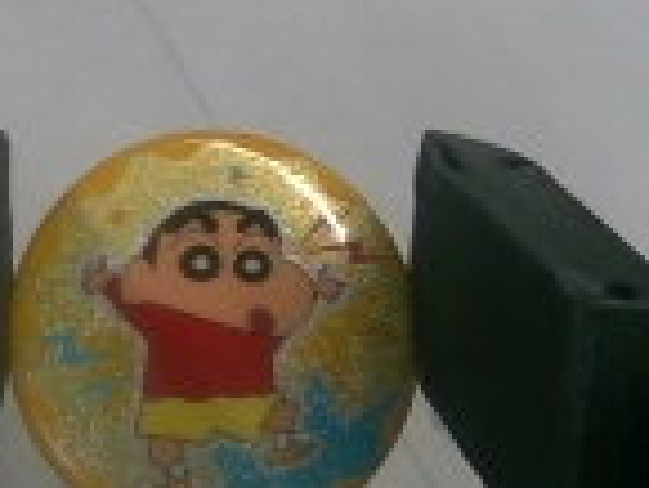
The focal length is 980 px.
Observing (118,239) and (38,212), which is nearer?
(118,239)

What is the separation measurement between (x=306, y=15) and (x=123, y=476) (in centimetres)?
16.2

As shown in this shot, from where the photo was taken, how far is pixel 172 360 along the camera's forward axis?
8.5cm

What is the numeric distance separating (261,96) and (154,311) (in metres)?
0.135

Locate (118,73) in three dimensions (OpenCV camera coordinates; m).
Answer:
(-0.045, -0.038, 0.210)

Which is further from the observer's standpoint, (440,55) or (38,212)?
(440,55)

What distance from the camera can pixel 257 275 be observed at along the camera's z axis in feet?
0.284

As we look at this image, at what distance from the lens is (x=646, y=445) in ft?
0.250

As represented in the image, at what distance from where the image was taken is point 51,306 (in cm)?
8.4

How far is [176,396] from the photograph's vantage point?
0.277ft

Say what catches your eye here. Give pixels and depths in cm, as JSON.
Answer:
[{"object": "round yellow glitter badge", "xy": [212, 342], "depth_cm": 8.5}]

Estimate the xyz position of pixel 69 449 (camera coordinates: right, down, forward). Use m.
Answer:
(-0.022, 0.018, 0.083)

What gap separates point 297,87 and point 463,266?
137 mm

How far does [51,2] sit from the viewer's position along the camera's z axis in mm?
216

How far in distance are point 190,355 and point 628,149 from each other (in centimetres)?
16.1

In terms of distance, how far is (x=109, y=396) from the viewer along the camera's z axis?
84 millimetres

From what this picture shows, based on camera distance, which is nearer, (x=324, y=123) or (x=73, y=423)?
(x=73, y=423)

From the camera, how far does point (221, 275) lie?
0.282 ft
